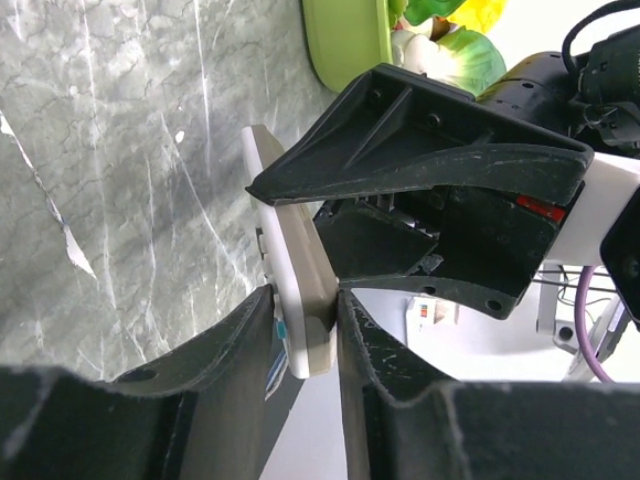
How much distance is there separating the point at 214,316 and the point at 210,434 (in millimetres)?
217

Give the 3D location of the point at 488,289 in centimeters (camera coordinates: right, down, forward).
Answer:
(8.0, 2.4, 20.5)

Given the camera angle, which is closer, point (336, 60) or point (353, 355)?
point (353, 355)

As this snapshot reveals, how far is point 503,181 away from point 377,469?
134mm

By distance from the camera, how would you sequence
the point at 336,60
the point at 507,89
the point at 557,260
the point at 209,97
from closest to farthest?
1. the point at 557,260
2. the point at 507,89
3. the point at 209,97
4. the point at 336,60

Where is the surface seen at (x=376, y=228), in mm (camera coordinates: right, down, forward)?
(30, -6, 230)

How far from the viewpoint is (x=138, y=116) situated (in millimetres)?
211

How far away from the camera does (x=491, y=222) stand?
0.200m

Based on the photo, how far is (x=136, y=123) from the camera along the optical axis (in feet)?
0.691

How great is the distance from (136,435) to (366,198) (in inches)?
8.37

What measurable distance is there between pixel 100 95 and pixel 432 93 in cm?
14.3

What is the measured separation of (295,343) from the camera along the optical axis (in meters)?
0.146

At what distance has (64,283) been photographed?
0.588 feet

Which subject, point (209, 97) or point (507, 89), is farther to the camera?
point (209, 97)

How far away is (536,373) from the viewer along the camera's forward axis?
3.181 ft

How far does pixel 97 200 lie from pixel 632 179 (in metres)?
0.221

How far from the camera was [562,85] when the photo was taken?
0.232 meters

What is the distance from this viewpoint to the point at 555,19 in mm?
604

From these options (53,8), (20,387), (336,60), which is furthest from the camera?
(336,60)

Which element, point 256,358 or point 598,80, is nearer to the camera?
point 256,358

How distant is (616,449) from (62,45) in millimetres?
211

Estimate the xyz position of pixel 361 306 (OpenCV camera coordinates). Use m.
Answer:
(0.012, 0.019, 0.121)

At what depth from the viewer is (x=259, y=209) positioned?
0.550ft
